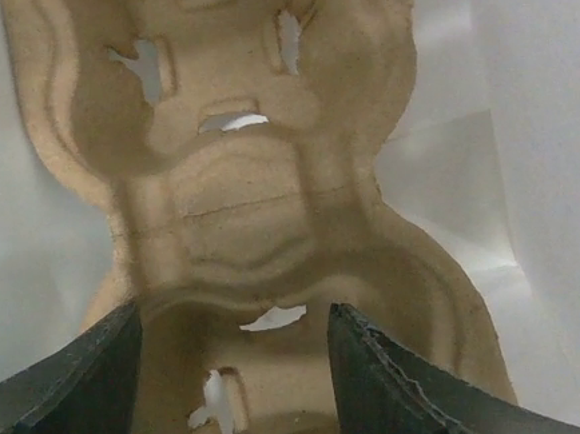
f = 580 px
Question: What's the straight-line gap from fingertip to the cup carrier at x=209, y=128?
a: 49 mm b: 89 mm
Answer: a

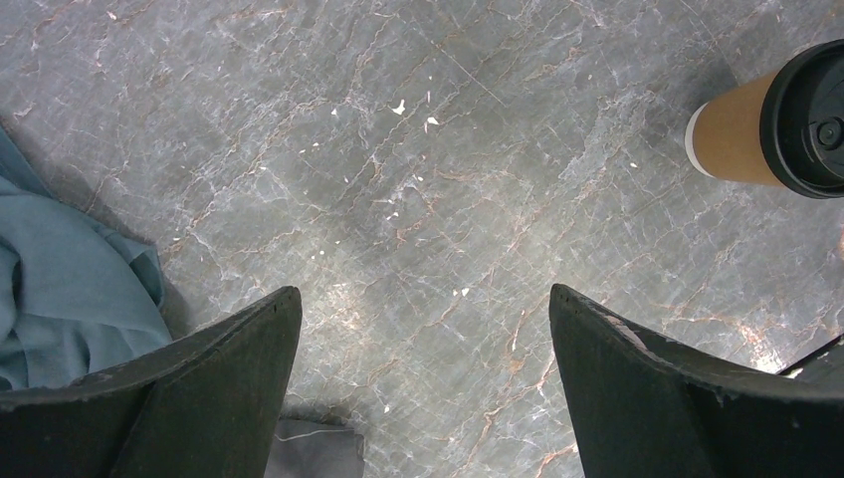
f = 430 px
Question: What's the straight-line gap from fingertip to the takeout coffee at x=786, y=119?
a: 236 mm b: 354 mm
Answer: a

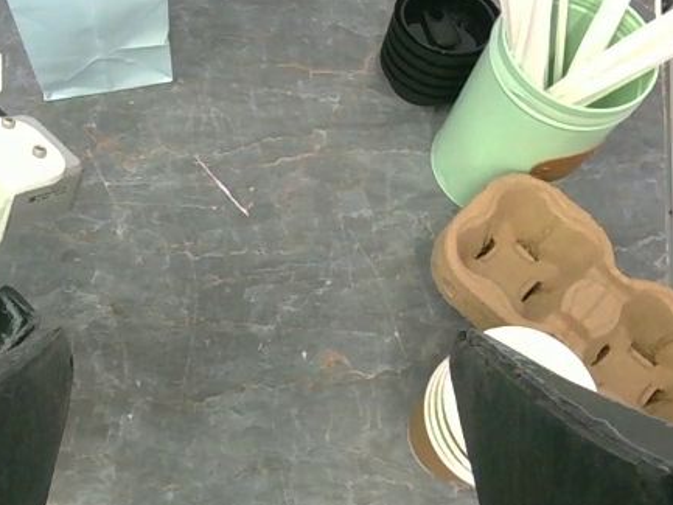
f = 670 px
Question: What's the straight-line gap from fingertip to the pulp carrier?
a: 370 mm b: 787 mm c: 174 mm
Answer: a

